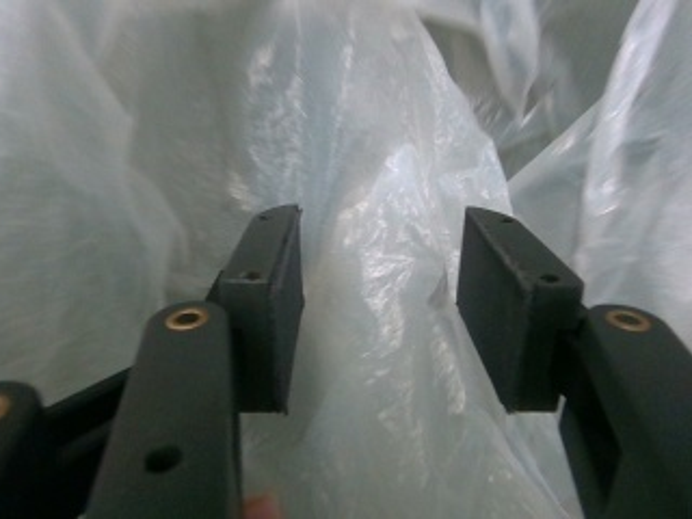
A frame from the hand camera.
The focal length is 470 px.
How much farther the spot at pixel (x=271, y=180) is than the spot at pixel (x=262, y=316) from the camera: 19 centimeters.
From the lens, the spot at pixel (x=626, y=267) is about 26 centimeters away.
The camera's distance to the spot at pixel (x=569, y=325) comes out to 8 centimeters.
